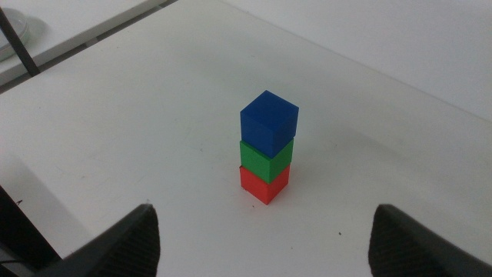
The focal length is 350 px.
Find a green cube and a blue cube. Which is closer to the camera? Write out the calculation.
Green cube: pixel (265, 166), depth: about 42.8 cm
Blue cube: pixel (269, 115), depth: about 38.6 cm
Comparison: 38.6 < 42.8
Answer: blue cube
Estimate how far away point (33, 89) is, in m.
0.652
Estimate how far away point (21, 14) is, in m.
0.785
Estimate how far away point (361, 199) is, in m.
0.497
